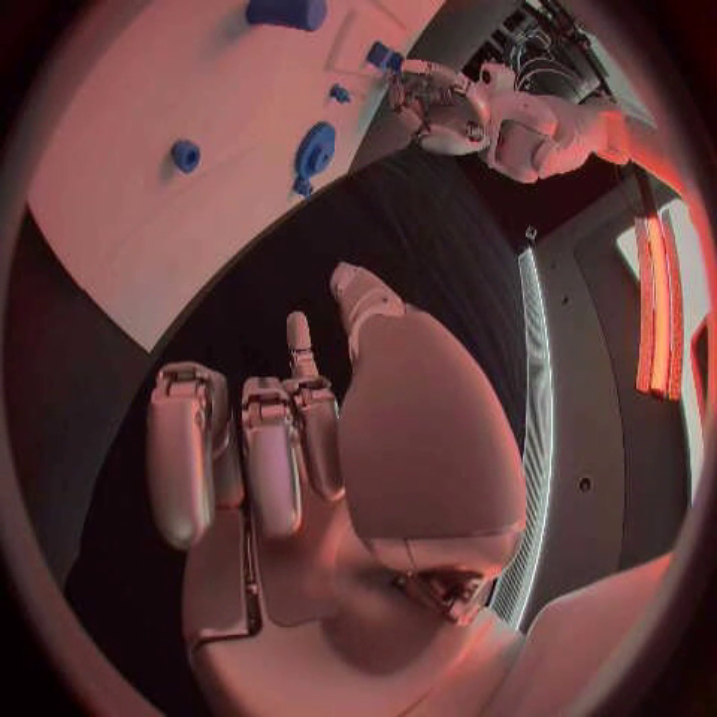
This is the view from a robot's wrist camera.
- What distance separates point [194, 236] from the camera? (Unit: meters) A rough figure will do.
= 0.13
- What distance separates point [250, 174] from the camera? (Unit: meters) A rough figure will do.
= 0.14
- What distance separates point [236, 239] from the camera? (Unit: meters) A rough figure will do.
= 0.20
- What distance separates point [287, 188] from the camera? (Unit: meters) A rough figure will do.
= 0.21
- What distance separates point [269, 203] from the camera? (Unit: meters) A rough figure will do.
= 0.21
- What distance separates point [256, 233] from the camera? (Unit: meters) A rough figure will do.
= 0.22
